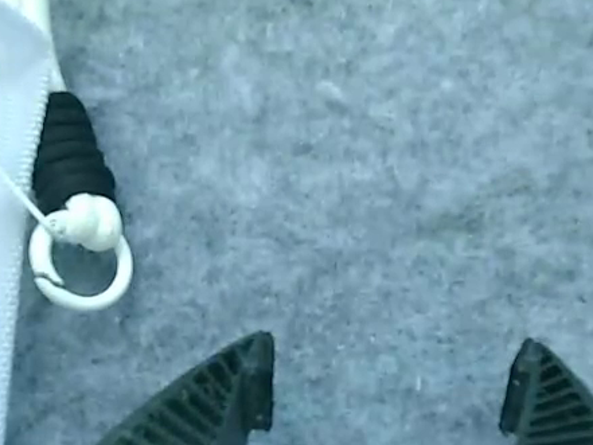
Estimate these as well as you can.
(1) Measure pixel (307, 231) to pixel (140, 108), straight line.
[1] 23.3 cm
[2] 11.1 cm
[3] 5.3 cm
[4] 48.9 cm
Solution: 3
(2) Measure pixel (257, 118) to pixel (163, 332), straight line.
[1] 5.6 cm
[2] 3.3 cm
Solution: 1
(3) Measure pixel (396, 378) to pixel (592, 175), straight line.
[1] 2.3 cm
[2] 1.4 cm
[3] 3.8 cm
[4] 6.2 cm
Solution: 4
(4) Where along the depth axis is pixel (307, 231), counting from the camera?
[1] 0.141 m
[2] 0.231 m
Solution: 1
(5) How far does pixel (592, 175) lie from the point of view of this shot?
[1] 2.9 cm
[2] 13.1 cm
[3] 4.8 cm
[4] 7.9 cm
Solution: 2
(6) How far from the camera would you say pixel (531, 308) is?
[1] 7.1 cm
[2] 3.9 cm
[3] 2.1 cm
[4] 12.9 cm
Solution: 4
